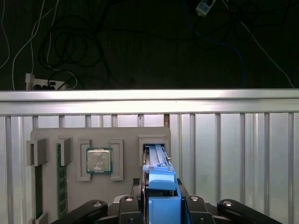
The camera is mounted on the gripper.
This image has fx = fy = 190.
**Find the true width of the processor chip at (99,160).**
35 mm

**Give me the direct distance from the processor chip at (99,160) to the grey parts tray at (126,132).**
54 mm

**depth from camera for the grey parts tray at (126,132)**
272 mm

